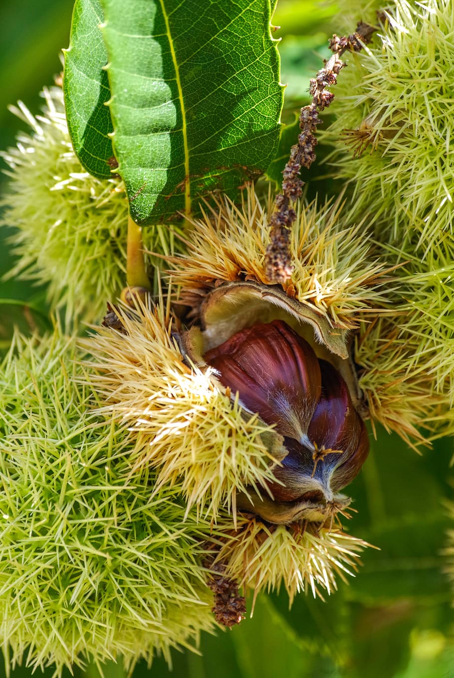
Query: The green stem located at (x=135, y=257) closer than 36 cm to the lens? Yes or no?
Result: yes
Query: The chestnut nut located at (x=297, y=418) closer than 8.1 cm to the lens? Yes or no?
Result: no
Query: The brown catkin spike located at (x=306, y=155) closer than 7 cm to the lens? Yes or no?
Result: no
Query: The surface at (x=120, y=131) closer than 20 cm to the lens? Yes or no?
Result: yes
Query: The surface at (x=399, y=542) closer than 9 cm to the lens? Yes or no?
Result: no
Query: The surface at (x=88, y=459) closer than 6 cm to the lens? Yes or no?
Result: no
